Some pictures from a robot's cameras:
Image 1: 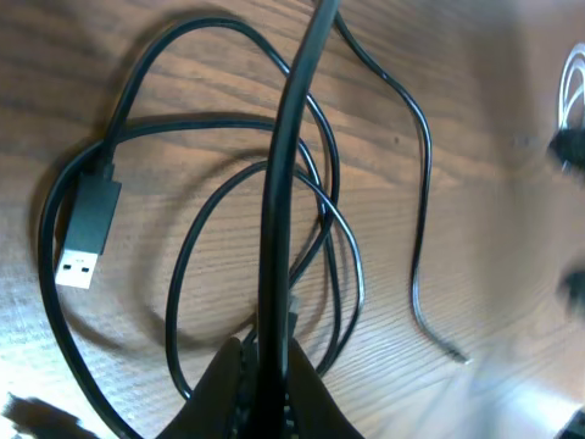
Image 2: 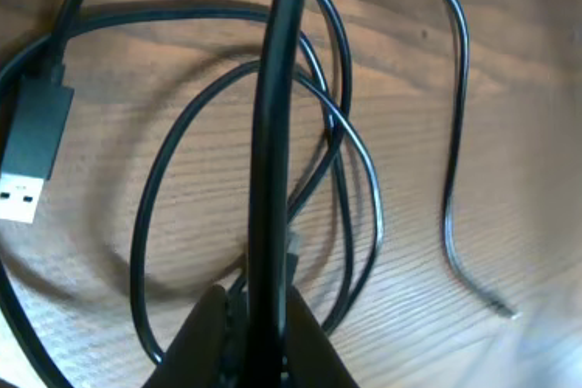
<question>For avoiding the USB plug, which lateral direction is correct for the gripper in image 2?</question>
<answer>right</answer>
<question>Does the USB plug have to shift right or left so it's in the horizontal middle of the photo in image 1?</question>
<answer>right</answer>
